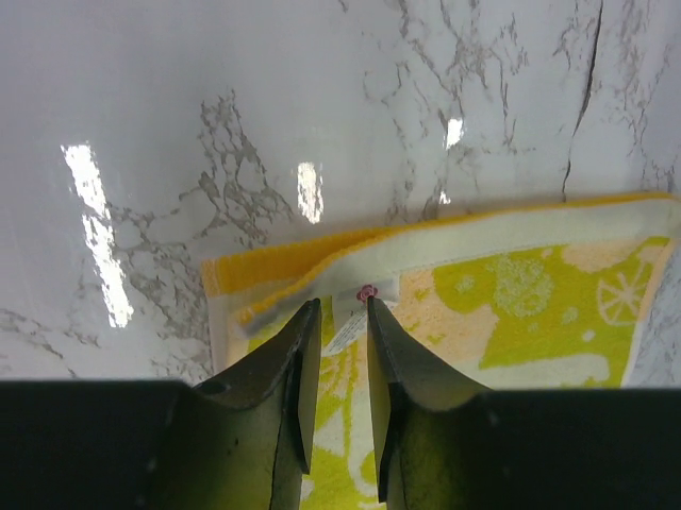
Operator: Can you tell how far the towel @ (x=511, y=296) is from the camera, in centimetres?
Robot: 20.2cm
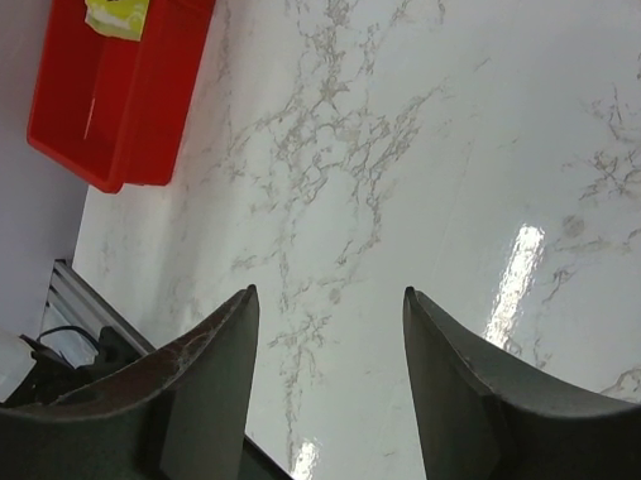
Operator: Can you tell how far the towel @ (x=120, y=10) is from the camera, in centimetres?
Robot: 62.3cm
